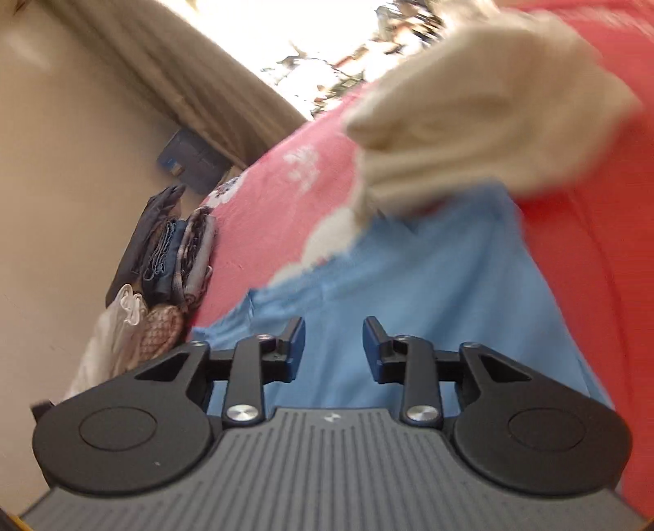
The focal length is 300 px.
From the viewpoint of this photo, the cream garment at (491,110) is 21.3 cm away.
From the viewpoint of this photo, pixel (209,288) is 52.7 cm away.
From the viewpoint of this photo, pixel (405,203) is 26.7 cm away.
From the viewpoint of this photo, pixel (235,219) is 61.2 cm away.
